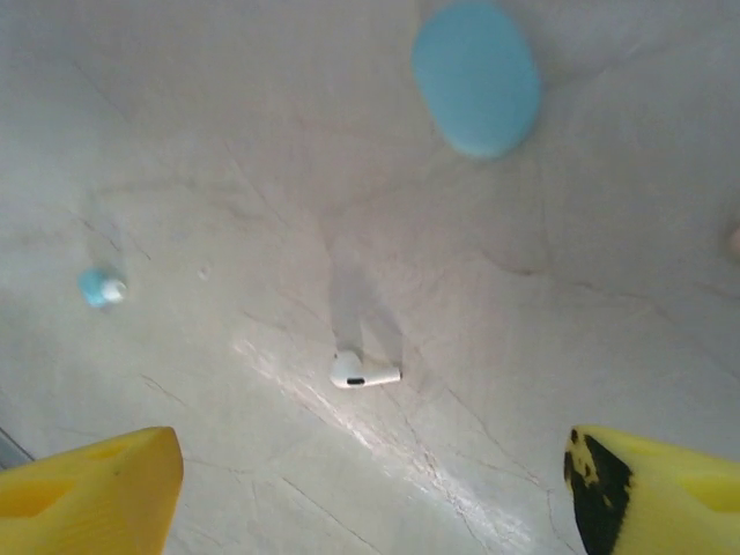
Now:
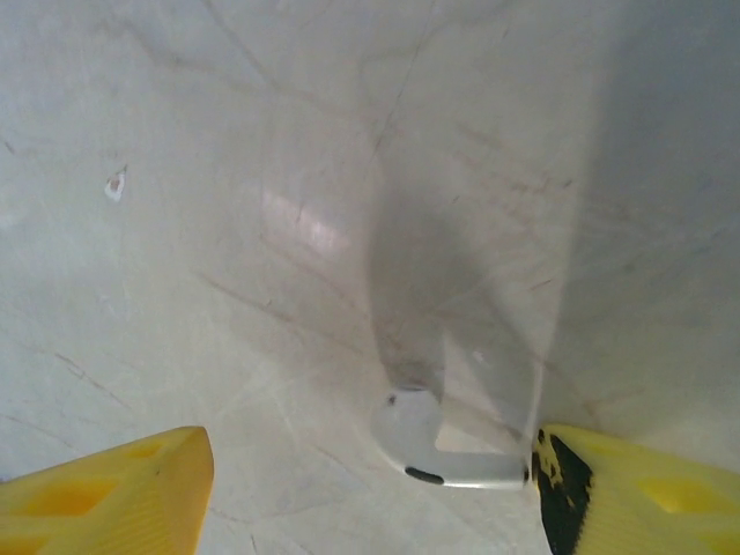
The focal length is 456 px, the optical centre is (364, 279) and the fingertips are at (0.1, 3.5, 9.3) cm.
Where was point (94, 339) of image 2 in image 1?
[171, 361]
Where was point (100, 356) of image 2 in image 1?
[172, 372]
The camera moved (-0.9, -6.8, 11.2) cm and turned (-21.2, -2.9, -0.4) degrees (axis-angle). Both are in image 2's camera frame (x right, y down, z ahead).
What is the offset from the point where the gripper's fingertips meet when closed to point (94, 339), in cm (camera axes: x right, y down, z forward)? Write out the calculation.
Same point in image 1: (171, 361)
Lens distortion: small
With the camera's turn undone = (171, 361) rotated by (21.2, 2.9, 0.4) degrees = (197, 189)
Shift in y = 189 − 339 = -150 px
Pixels from centre = 189 − 279 = -90 px
Depth = (focal length × move down − pixels from centre × move ahead) / shift = (456 × (-6.8) − (-90) × 11.2) / (-150) = (-3100.8 − (-1008)) / (-150) = -2092.8 / (-150) = 14.0 cm
Right of the camera = (x − centre x) × depth / focal length = (94 − 364) × 14.0 / 456 = -8.3 cm
Down from the camera = (y − centre y) × depth / focal length = (339 − 279) × 14.0 / 456 = 1.8 cm
Offset = (right, down, depth) − fingertips = (-8.3, 1.8, 14.0) − (0.1, 3.5, 9.3) = (-8.4, -1.7, 4.7) cm
Between the fingers? no
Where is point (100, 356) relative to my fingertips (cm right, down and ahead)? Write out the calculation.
Same point in image 1: (172, 372)
Lens distortion: small
With the camera's turn undone = (172, 372) rotated by (21.2, 2.9, 0.4) degrees = (200, 200)
Shift in y = 200 − 356 = -156 px
Pixels from centre = 200 − 279 = -79 px
Depth = (focal length × move down − pixels from centre × move ahead) / shift = (456 × (-6.8) − (-79) × 11.2) / (-156) = (-3100.8 − (-884.8)) / (-156) = -2216 / (-156) = 14.2 cm
Right of the camera = (x − centre x) × depth / focal length = (100 − 364) × 14.2 / 456 = -8.2 cm
Down from the camera = (y − centre y) × depth / focal length = (356 − 279) × 14.2 / 456 = 2.4 cm
Offset = (right, down, depth) − fingertips = (-8.2, 2.4, 14.2) − (0.1, 3.5, 9.3) = (-8.3, -1.1, 4.9) cm
Between the fingers? no
